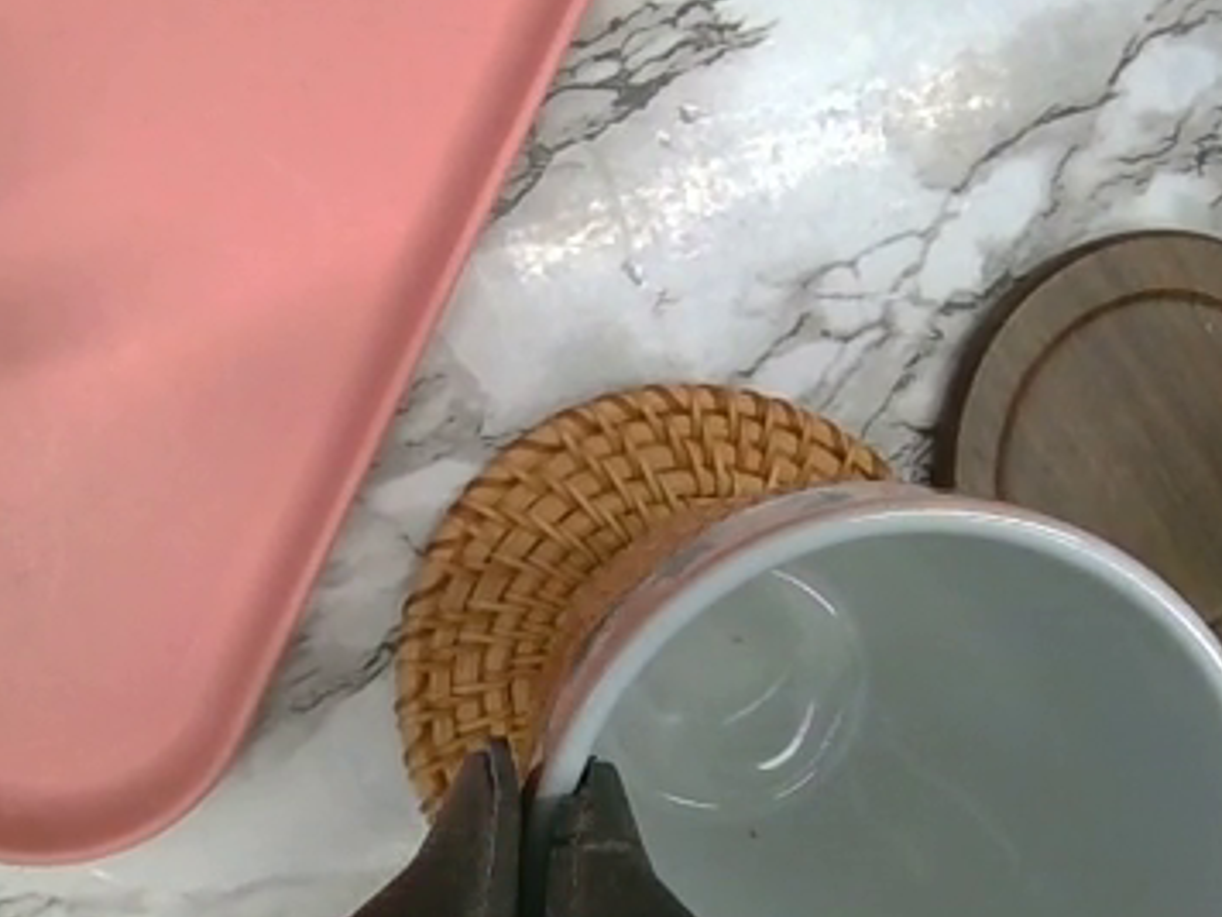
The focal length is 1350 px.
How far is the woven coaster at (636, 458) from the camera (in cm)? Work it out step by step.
Real span ~ 8.6 cm
Opposite edges: (398, 700), (777, 399)
Apparent span = sqrt((777 - 398)**2 + (700 - 399)**2) = 484 px
Distance from the camera = focal length * real span / apparent span = 1350 * 8.6 / 484 = 24.0 cm
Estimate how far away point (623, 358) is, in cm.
24.0
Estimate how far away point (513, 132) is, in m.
0.218
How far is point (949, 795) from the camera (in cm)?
19.2
